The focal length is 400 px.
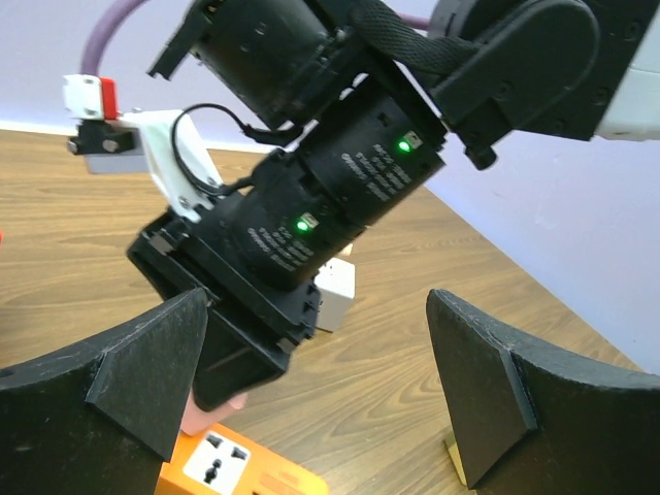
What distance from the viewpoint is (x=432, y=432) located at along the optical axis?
0.390 m

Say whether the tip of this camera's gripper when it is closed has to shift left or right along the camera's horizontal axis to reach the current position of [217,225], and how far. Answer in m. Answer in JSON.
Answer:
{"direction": "left", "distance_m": 0.050}

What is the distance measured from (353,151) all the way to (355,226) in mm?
36

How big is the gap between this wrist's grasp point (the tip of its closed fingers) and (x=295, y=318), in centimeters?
5.4

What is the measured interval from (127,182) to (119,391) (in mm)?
497

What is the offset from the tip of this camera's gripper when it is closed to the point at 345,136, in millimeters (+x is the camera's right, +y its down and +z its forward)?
(11, -66, 21)

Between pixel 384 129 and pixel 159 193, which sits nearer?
pixel 384 129

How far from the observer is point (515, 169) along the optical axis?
2.693ft

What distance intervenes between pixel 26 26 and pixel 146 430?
584 mm

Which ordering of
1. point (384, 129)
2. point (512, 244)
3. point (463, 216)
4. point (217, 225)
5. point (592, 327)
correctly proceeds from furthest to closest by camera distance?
1. point (463, 216)
2. point (512, 244)
3. point (592, 327)
4. point (217, 225)
5. point (384, 129)

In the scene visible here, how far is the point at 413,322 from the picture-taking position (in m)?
0.516

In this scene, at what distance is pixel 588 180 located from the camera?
0.721m

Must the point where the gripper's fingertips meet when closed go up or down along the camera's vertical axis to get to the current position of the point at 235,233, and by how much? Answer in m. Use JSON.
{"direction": "up", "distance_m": 0.026}

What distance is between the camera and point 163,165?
19.1 centimetres

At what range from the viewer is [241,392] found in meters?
0.231

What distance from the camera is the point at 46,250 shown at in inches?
15.14

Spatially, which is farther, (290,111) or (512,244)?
(512,244)

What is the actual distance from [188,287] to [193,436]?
13.5 cm

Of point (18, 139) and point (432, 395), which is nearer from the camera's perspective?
point (432, 395)

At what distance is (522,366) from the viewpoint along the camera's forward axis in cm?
8.0

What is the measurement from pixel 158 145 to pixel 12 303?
246mm

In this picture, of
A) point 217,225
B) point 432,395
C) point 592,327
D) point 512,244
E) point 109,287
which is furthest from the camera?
point 512,244

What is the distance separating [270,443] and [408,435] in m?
0.134

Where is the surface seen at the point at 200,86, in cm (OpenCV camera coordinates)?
(-20.9, -26.5, 63.4)

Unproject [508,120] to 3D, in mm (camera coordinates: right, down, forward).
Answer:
(64, -48, 145)

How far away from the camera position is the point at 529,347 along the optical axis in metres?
0.089

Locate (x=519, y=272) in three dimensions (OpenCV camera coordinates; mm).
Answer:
(353, 36, 761)
